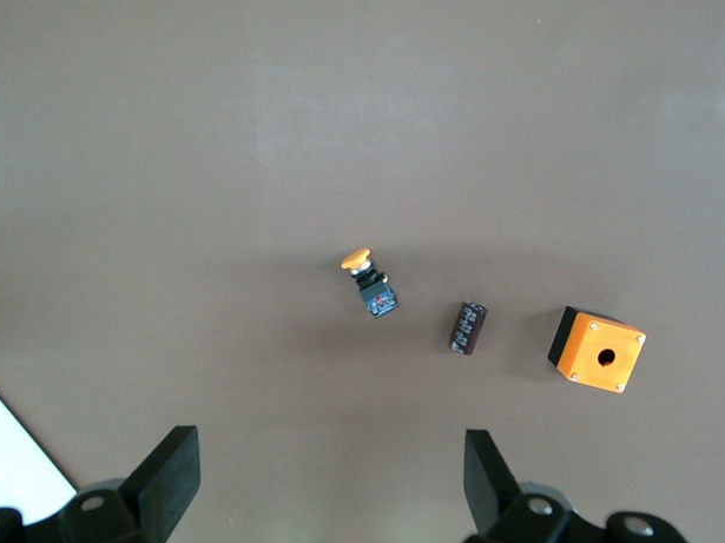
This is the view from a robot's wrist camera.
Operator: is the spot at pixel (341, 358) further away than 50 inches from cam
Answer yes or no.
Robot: No.
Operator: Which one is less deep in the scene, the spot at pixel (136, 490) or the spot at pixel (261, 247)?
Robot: The spot at pixel (136, 490).
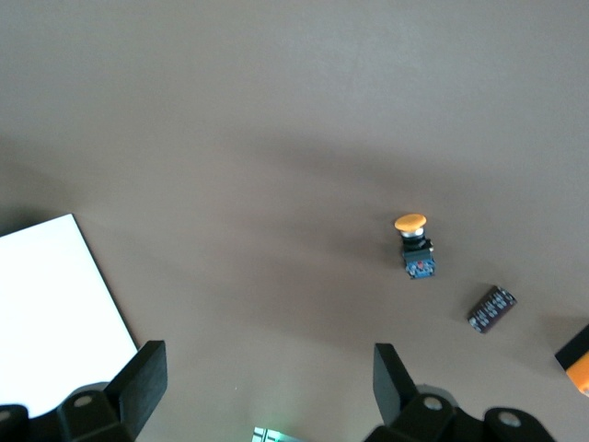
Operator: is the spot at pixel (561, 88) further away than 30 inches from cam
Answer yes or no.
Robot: No.
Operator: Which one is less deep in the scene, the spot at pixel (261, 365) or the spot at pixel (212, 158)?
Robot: The spot at pixel (212, 158).
